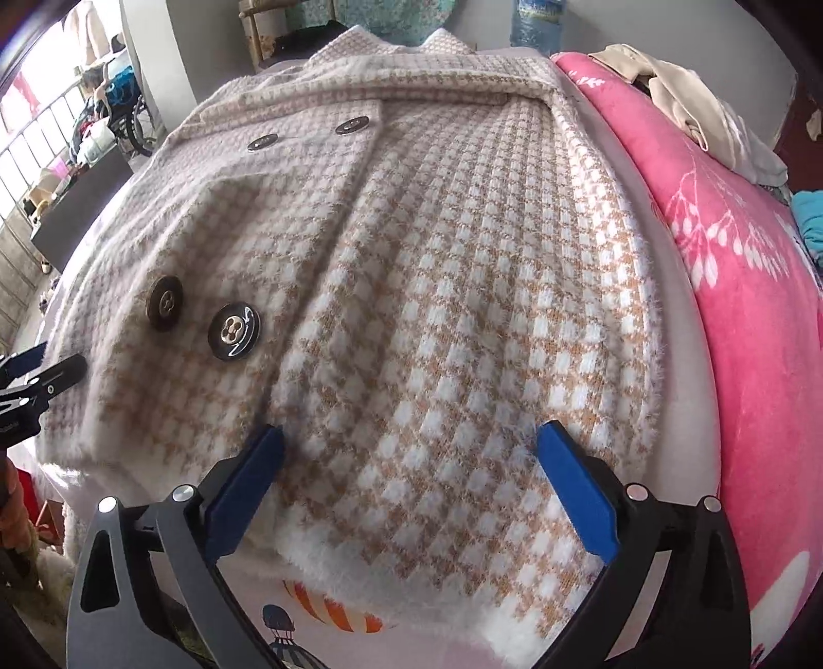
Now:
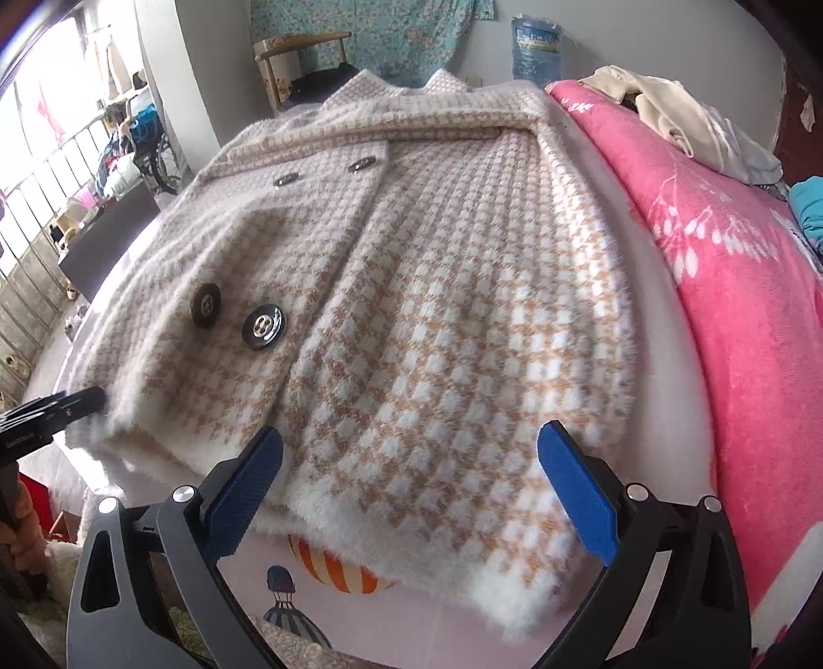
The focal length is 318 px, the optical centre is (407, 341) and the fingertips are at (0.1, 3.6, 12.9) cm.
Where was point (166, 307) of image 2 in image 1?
[121, 307]
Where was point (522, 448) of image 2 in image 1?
[539, 484]
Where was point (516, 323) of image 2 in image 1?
[538, 335]
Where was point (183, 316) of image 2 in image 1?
[139, 319]
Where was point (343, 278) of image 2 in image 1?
[330, 270]
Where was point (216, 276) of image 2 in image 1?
[177, 264]
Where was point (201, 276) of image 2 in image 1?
[159, 266]
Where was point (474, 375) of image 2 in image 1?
[492, 403]
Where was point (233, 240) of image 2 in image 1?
[198, 218]
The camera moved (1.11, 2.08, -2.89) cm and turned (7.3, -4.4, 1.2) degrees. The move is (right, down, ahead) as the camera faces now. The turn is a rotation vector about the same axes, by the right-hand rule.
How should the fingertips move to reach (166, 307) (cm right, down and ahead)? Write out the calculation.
Same point in image 1: (121, 307)
Lens distortion: noticeable, but triangulation still works here
With the camera's turn undone = (121, 307) rotated by (-7.3, 4.4, -1.2) degrees = (163, 354)
Shift in y = 354 - 307 = 47 px
Pixels from centre = 354 - 341 = 13 px
Depth = (focal length * move down - pixels from centre * move ahead) / shift = (318 * 2.08 - 13 * (-2.89)) / 47 = (661.44 - (-37.57)) / 47 = 699.01 / 47 = 14.9 cm
Right of the camera ~ -14.4 cm
Down from the camera ~ -2.0 cm
Offset = (right, down, depth) - fingertips = (-14.4, -2.0, 14.9) - (0.1, 3.6, 12.9) = (-14.5, -5.6, 2.0) cm
Between the fingers? no
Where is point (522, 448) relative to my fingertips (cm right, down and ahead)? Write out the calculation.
Same point in image 1: (539, 484)
Lens distortion: too large to triangulate
Depth ~ 11.2 cm
Right of the camera ~ 4.4 cm
Down from the camera ~ 4.1 cm
Offset = (right, down, depth) - fingertips = (4.4, 4.1, 11.2) - (0.1, 3.6, 12.9) = (4.3, 0.5, -1.7) cm
Between the fingers? maybe
